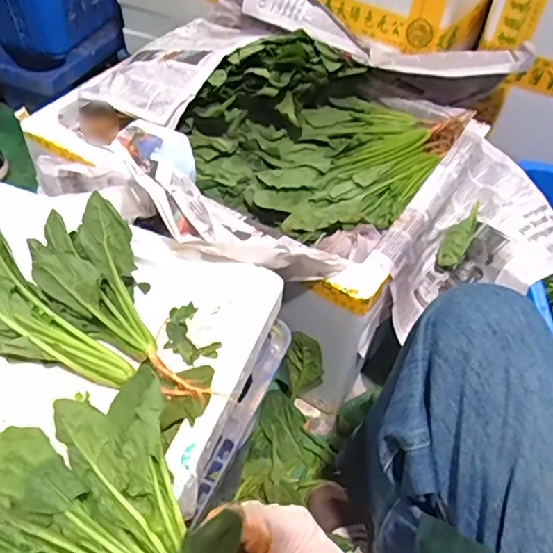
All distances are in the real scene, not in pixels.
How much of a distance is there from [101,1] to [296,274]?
1084 mm

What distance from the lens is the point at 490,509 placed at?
1.392 ft

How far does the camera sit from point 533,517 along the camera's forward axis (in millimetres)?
413

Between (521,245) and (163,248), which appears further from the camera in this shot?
(521,245)

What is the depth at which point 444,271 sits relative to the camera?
0.785m

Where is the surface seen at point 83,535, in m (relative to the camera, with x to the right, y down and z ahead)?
(-0.134, 0.179, 0.374)

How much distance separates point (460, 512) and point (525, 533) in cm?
4.9

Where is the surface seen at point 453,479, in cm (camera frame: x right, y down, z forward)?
(14.8, 17.1, 45.4)

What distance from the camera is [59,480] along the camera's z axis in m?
0.389

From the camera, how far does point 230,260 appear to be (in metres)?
0.577

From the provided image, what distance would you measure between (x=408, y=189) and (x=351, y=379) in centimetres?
30.6

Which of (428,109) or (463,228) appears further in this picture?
(428,109)

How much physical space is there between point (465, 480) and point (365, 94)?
703 mm

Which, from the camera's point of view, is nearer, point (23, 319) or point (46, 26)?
point (23, 319)

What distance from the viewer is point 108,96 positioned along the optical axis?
0.805 metres

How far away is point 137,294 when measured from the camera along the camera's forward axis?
599 mm

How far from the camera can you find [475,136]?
853mm

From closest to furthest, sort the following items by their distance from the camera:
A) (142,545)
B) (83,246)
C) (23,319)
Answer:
(142,545), (23,319), (83,246)

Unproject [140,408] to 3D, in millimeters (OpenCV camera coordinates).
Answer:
(-104, 101, 413)

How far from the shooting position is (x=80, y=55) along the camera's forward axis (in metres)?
1.334

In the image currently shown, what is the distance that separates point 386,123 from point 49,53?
0.862 m

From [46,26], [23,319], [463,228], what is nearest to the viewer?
[23,319]

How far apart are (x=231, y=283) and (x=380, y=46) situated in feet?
2.170
